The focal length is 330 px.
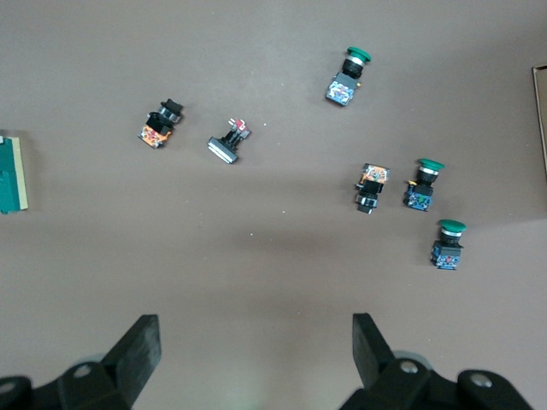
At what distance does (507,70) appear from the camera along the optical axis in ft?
1.626

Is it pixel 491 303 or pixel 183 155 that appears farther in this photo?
pixel 491 303

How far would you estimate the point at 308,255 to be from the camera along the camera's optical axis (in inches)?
22.65

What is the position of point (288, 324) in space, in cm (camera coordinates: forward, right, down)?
(60.8, 2.3, 21.7)

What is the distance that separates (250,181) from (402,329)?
0.385m

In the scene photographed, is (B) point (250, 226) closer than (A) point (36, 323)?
Yes

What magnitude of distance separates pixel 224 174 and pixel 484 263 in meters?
0.471

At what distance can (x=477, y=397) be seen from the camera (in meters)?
0.089

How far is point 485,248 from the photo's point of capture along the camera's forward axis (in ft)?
1.842

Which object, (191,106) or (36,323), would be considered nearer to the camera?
(191,106)

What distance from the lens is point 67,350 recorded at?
63.8 centimetres

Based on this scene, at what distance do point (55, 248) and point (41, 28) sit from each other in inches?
14.13

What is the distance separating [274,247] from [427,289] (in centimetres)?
28.2

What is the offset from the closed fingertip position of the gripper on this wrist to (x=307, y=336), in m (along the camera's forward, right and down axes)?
(0.450, 0.069, 0.183)

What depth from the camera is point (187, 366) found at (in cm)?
63.7

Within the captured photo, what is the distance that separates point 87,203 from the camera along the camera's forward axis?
0.566 metres

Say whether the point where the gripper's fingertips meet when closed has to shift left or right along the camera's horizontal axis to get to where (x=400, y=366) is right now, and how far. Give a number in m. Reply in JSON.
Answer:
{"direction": "right", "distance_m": 0.050}

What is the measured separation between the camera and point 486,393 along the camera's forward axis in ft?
0.294

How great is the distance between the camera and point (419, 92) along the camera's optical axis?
1.663ft

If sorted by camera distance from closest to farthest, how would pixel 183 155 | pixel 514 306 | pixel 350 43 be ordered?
pixel 350 43
pixel 183 155
pixel 514 306

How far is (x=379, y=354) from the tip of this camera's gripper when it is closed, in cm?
6.8

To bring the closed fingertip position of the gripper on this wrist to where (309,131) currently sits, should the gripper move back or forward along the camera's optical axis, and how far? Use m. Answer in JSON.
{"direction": "forward", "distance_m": 0.362}

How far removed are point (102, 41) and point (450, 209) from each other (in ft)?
2.025

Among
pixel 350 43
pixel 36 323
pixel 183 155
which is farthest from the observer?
pixel 36 323

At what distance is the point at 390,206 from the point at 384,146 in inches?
3.92

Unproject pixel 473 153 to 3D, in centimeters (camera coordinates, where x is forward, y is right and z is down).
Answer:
(52.6, 31.7, -8.5)

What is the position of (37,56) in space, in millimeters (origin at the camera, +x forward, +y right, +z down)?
(510, -372, -233)
